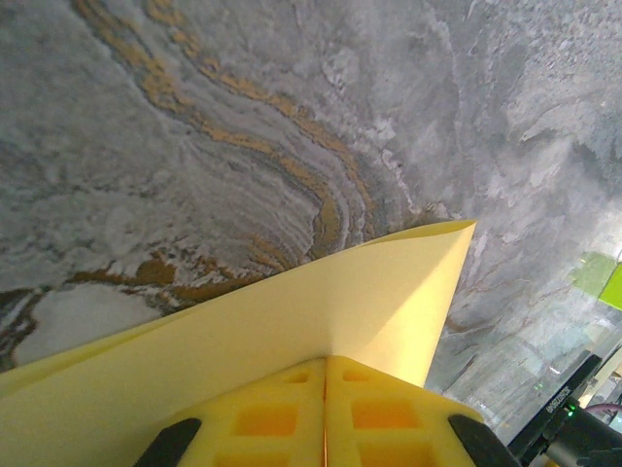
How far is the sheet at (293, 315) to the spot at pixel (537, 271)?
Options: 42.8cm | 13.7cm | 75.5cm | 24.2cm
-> 13.7cm
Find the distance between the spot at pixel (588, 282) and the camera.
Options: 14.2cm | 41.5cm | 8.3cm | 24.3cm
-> 24.3cm
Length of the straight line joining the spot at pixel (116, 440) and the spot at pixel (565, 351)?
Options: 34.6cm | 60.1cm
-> 34.6cm
